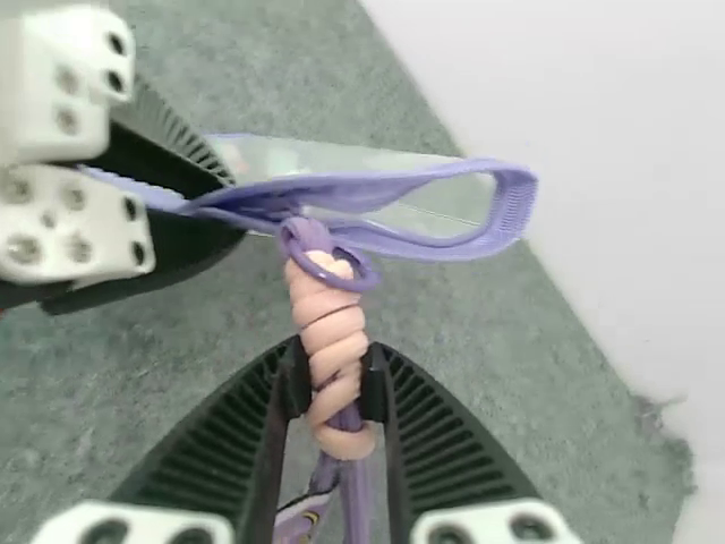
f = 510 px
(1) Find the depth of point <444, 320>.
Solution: Around 42.9 cm.
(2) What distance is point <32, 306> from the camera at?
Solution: Around 25.3 cm.
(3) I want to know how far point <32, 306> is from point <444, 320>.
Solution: Looks like 28.9 cm.
